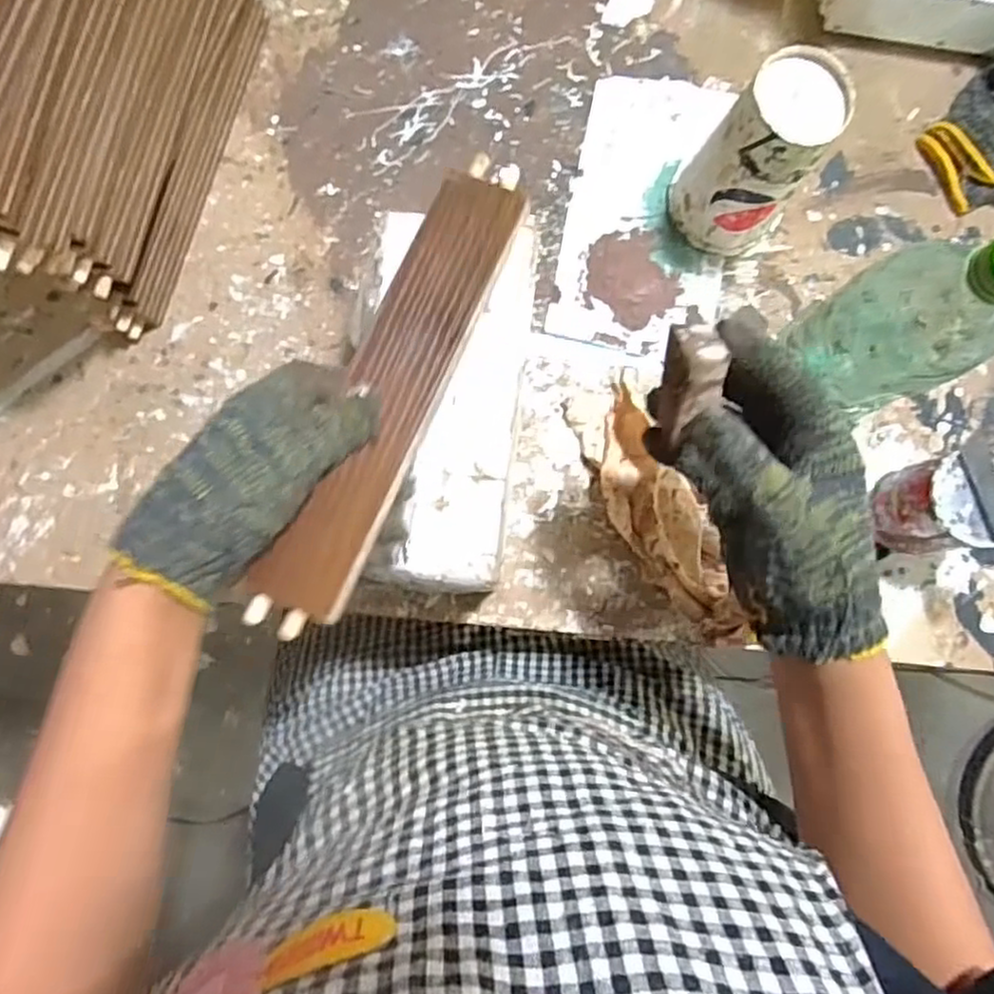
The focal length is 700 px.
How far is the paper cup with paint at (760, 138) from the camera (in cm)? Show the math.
Opposite edges: (833, 55), (690, 245)
Actual size ≈ 16.4 cm
Size in the image = sqrt((833 - 690)^2 + (245 - 55)^2) = 238 px
Depth = focal length * actual size / size in the image = 700 * 16.4 / 238 = 48.2 cm
